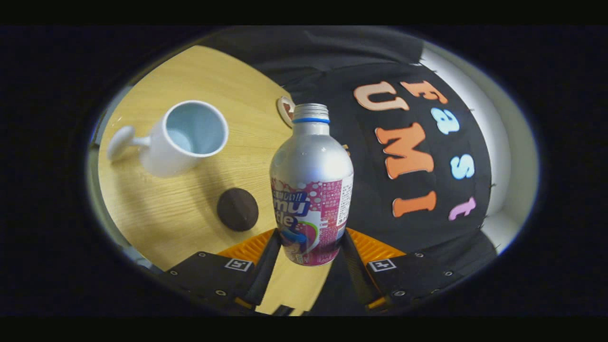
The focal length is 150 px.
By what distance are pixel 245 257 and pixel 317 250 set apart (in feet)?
0.201

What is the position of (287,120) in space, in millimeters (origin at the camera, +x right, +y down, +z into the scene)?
(-91, -261, 613)

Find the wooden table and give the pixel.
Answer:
[156,218]

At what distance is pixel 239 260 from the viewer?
74 millimetres

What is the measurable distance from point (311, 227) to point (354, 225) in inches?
30.09

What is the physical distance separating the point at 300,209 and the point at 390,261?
0.246ft

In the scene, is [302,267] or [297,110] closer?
[297,110]

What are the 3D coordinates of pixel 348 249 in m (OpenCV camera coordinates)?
(0.033, 0.072, 0.109)

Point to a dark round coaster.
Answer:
(237, 209)

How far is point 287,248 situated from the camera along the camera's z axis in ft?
0.418

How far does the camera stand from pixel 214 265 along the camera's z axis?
0.060 meters

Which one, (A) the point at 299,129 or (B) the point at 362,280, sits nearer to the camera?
(B) the point at 362,280

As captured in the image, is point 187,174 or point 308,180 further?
point 187,174

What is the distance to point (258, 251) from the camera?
9.6cm

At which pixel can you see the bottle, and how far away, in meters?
(311, 190), 0.099 meters

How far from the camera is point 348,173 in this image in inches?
4.25

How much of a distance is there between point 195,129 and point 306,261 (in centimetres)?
24.4

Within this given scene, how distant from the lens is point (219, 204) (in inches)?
9.00

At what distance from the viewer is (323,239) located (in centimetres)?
11.4

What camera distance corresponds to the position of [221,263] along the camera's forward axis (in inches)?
2.54
